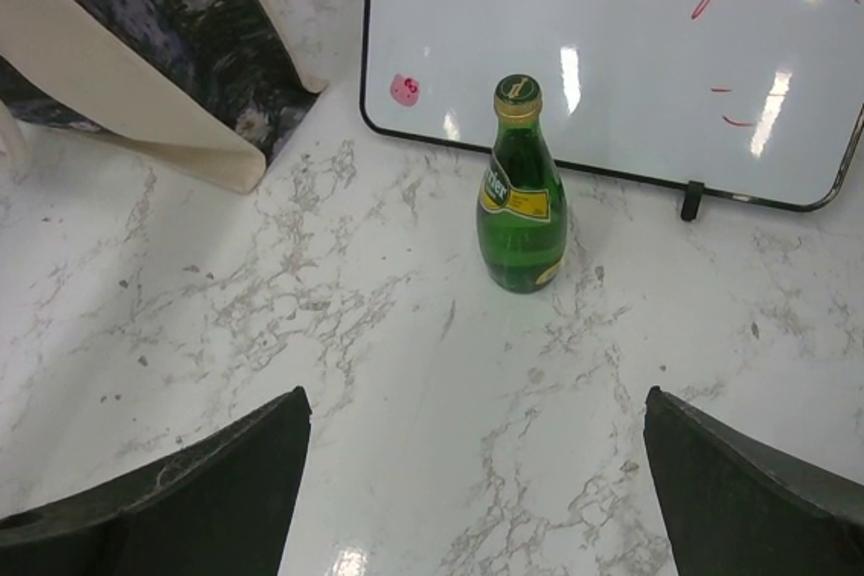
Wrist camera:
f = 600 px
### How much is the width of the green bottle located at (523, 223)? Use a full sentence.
To fit around the green bottle located at (523, 223), the fingers should spread 0.053 m.

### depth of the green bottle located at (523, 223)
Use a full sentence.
The depth of the green bottle located at (523, 223) is 0.408 m.

